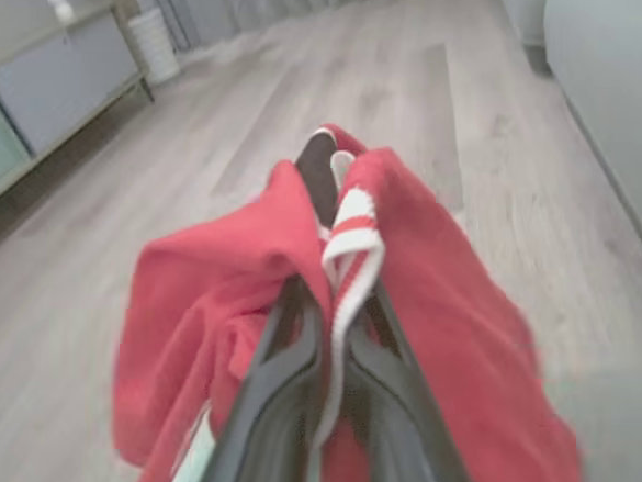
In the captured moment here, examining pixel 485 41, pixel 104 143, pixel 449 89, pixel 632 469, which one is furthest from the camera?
pixel 104 143

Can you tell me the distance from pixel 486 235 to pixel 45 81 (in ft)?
5.864

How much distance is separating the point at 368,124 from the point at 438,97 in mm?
238

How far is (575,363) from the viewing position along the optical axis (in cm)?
76.0

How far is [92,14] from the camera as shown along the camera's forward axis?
235.8cm

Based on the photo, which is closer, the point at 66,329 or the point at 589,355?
the point at 589,355

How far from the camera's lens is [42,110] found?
1.990m

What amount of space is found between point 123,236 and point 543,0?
132.4 centimetres

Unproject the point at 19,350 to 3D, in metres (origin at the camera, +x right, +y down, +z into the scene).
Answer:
(-0.698, 0.255, 1.246)

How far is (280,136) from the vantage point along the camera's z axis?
1810mm

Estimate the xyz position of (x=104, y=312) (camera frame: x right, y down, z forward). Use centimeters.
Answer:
(-50.5, 16.8, 126.3)

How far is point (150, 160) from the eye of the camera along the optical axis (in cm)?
202.2

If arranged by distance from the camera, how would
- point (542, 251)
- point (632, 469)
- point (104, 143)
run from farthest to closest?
1. point (104, 143)
2. point (542, 251)
3. point (632, 469)

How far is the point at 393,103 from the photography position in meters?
1.742

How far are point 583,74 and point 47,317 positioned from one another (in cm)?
131.4

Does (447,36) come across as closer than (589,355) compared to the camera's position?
No

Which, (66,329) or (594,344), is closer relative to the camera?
(594,344)

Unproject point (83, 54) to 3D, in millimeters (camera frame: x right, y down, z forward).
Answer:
(-1002, -791, 2268)

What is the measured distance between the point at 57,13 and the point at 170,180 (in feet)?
4.380

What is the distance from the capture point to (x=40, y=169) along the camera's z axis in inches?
93.77

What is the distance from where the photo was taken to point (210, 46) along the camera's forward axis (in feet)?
11.336

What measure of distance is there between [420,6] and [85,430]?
2453mm

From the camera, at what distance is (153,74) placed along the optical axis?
2906 millimetres
